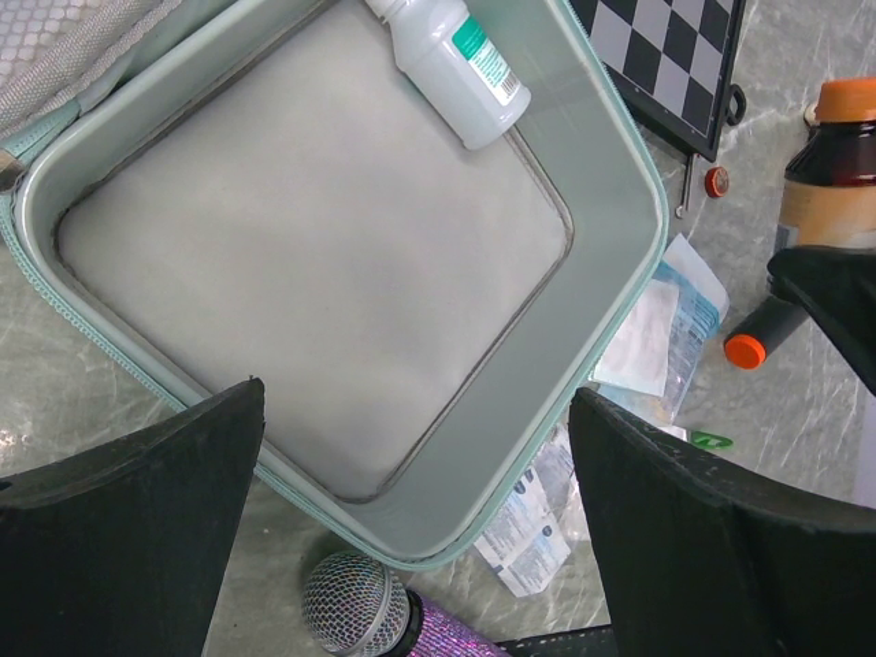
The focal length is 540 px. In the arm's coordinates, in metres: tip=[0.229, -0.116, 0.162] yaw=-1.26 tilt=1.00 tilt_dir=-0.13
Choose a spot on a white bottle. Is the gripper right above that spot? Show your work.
White bottle: at (445, 54)
Spot straight below the gripper: (268, 360)
Gap right in the image ≈ 0.074 m
Gap up in the image ≈ 0.157 m
Image right, in the arm's axes = (cos(yaw), sin(yaw)) = (cos(-1.26), sin(-1.26)) = (0.306, -0.952)
Image up, in the arm's axes = (-sin(yaw), cos(yaw)) = (0.952, 0.306)
Move = gap right × image right + gap up × image up = 0.074 × (0.306, -0.952) + 0.157 × (0.952, 0.306) = (0.172, -0.022) m
Target = tip + move = (0.229, -0.116) + (0.172, -0.022) = (0.401, -0.138) m
Length of the move = √(0.172² + (-0.022)²) = 0.173 m
Lined up (within 0.02 m)? 0.173 ≥ 0.02, so no
